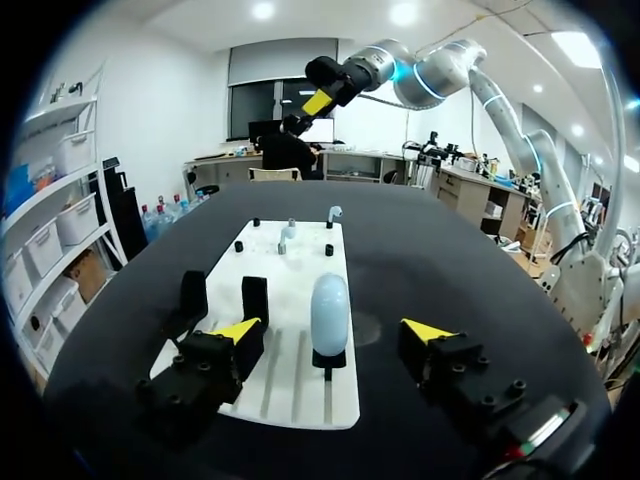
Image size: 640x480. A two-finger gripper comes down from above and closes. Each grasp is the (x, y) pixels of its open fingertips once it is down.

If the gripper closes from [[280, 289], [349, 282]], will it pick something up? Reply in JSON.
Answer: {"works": false, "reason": "misses"}

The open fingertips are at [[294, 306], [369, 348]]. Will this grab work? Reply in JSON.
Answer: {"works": true}

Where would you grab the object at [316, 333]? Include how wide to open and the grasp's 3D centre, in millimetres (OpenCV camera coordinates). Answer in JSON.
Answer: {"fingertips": [[293, 329], [362, 330]], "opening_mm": 44, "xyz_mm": [-1, 54, 124]}

